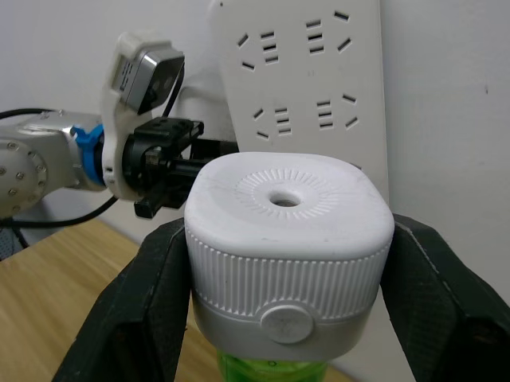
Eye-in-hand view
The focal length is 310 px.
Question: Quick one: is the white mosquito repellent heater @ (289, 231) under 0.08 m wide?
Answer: Yes.

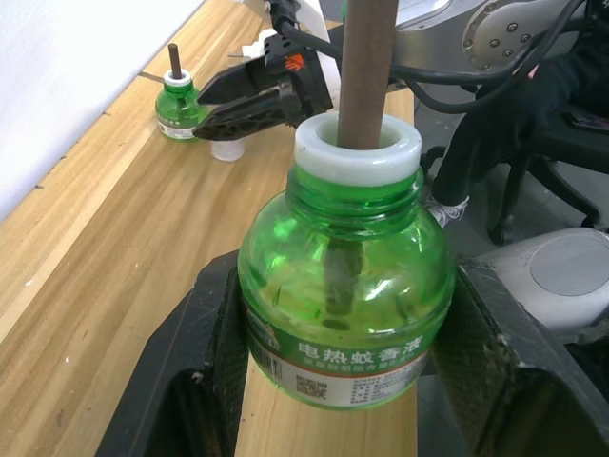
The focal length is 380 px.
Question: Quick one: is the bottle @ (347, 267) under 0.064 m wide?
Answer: Yes.

